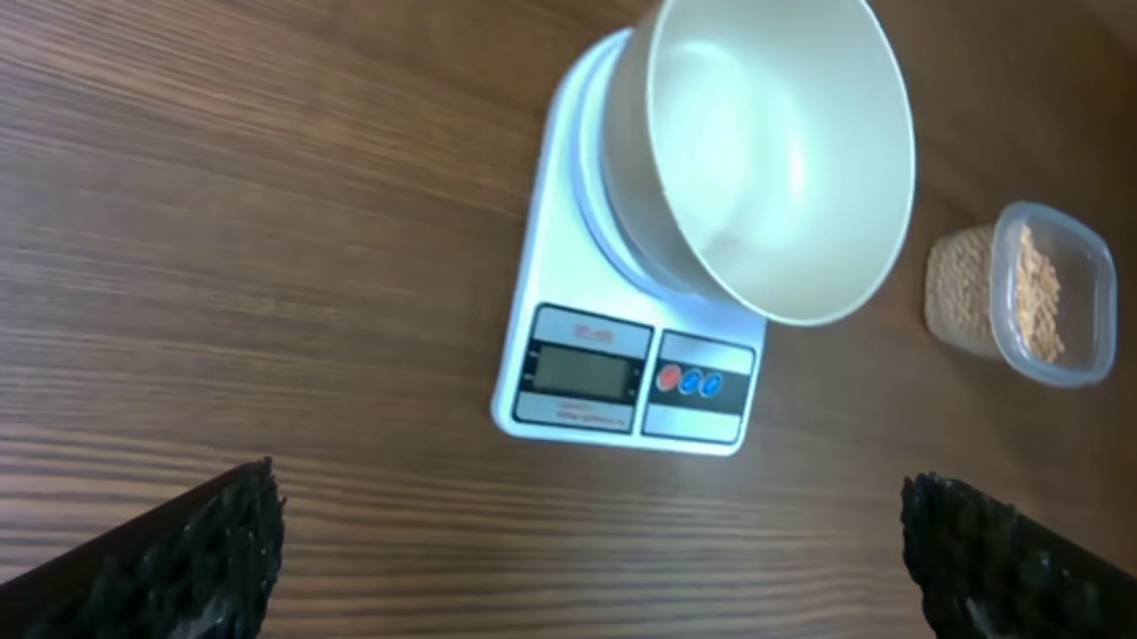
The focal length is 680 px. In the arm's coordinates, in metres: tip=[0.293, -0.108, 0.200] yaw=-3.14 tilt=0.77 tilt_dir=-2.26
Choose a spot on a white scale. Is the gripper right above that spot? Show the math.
White scale: at (629, 355)
Going straight down, the gripper lands at: (331, 396)
Gap right in the picture ~ 0.135 m
Gap up in the picture ~ 0.017 m
Picture right, in the arm's axes = (cos(yaw), sin(yaw)) = (cos(-3.14), sin(-3.14)) = (-1.000, -0.002)
Picture up, in the arm's axes = (-sin(yaw), cos(yaw)) = (0.002, -1.000)
Move = gap right * picture right + gap up * picture up = 0.135 * (-1.000, -0.002) + 0.017 * (0.002, -1.000) = (-0.135, -0.017) m
New position = tip + move = (0.293, -0.108) + (-0.135, -0.017) = (0.158, -0.125) m
Length of the move = sqrt((-0.135)**2 + (-0.017)**2) = 0.136 m
Lined up (within 0.02 m)? 0.136 >= 0.02, so no
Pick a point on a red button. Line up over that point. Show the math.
Red button: at (671, 372)
Going straight down, the gripper lands at: (331, 396)
Gap right in the picture ~ 0.162 m
Gap up in the picture ~ 0.009 m
Picture right, in the arm's axes = (cos(yaw), sin(yaw)) = (cos(-3.14), sin(-3.14)) = (-1.000, -0.002)
Picture up, in the arm's axes = (-sin(yaw), cos(yaw)) = (0.002, -1.000)
Move = gap right * picture right + gap up * picture up = 0.162 * (-1.000, -0.002) + 0.009 * (0.002, -1.000) = (-0.162, -0.009) m
New position = tip + move = (0.293, -0.108) + (-0.162, -0.009) = (0.131, -0.117) m
Length of the move = sqrt((-0.162)**2 + (-0.009)**2) = 0.162 m
Lined up already (within 0.02 m)? 0.162 >= 0.02, so no
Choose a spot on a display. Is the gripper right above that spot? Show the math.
Display: at (573, 370)
Going straight down, the gripper lands at: (331, 396)
Gap right in the picture ~ 0.104 m
Gap up in the picture ~ 0.010 m
Picture right, in the arm's axes = (cos(yaw), sin(yaw)) = (cos(-3.14), sin(-3.14)) = (-1.000, -0.002)
Picture up, in the arm's axes = (-sin(yaw), cos(yaw)) = (0.002, -1.000)
Move = gap right * picture right + gap up * picture up = 0.104 * (-1.000, -0.002) + 0.010 * (0.002, -1.000) = (-0.104, -0.010) m
New position = tip + move = (0.293, -0.108) + (-0.104, -0.010) = (0.189, -0.118) m
Length of the move = sqrt((-0.104)**2 + (-0.010)**2) = 0.104 m
Lined up (within 0.02 m)? 0.104 >= 0.02, so no
